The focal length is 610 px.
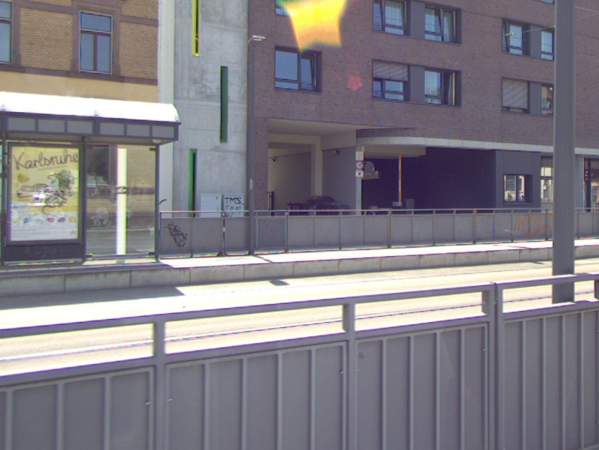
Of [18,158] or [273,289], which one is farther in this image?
[18,158]

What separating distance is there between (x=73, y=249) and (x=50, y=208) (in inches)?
34.5

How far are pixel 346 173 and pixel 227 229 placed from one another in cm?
1615

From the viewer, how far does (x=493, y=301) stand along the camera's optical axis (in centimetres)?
903

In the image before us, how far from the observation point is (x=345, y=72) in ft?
84.0

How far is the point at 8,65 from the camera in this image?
67.7ft

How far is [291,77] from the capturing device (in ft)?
82.0

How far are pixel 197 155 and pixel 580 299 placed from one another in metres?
17.0

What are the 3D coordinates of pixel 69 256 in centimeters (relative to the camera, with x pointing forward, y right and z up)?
(1251, -442, -56)

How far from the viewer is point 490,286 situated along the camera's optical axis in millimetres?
10418

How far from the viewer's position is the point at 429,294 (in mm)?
9721

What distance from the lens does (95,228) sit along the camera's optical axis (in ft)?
72.0

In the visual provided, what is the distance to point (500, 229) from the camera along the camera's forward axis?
17219mm

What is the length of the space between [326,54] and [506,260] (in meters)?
14.0

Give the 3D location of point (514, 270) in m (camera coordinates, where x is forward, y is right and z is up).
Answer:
(12.65, 4.62, -0.94)

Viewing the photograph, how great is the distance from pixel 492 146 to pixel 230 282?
21.5 metres

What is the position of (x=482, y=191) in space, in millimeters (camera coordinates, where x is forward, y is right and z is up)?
(29996, 9327, 1593)

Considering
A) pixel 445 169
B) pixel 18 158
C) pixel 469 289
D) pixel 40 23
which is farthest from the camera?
pixel 445 169

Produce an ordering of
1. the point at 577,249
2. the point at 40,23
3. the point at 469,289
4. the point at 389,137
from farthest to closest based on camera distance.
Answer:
the point at 389,137 → the point at 40,23 → the point at 577,249 → the point at 469,289

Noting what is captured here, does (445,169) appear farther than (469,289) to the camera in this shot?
Yes

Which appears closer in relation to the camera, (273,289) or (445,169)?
(273,289)

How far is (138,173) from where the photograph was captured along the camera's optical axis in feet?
73.9

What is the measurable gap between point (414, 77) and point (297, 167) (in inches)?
383
